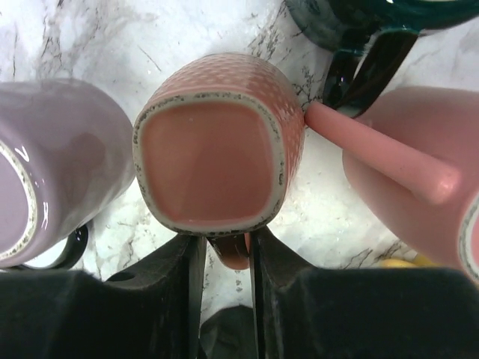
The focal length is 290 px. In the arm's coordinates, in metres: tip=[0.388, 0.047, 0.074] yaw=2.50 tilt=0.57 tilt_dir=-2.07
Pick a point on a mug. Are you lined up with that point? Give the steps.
Mug: pixel (412, 149)
Where the gripper would land: (230, 220)
Offset right in the picture ≈ 0.073 m
Offset up in the picture ≈ 0.041 m
Picture right, in the arm's axes = (cos(yaw), sin(yaw)) = (cos(2.50), sin(2.50)) = (-0.801, 0.598)
Picture up, in the arm's axes = (-sin(yaw), cos(yaw)) = (-0.598, -0.801)
Move = offset right · picture right + offset up · picture up = 0.073 · (-0.801, 0.598) + 0.041 · (-0.598, -0.801) = (-0.083, 0.011) m
Target = tip + move = (0.388, 0.047) + (-0.083, 0.011) = (0.305, 0.058) m
Distance to move = √((-0.083)² + 0.011²) = 0.084 m
Lined up (within 0.02 m)? 0.084 ≥ 0.02, so no
